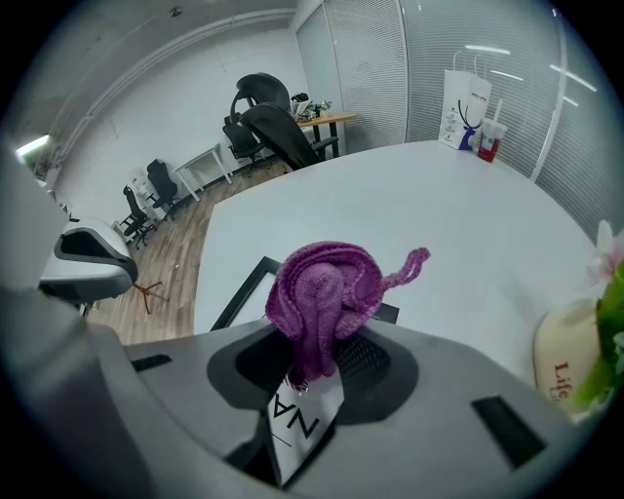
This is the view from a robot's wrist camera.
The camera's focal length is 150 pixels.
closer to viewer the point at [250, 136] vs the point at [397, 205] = The point at [397, 205].
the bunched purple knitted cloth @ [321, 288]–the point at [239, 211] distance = 27cm.
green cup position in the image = Not in this picture.
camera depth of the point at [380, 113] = 116cm.
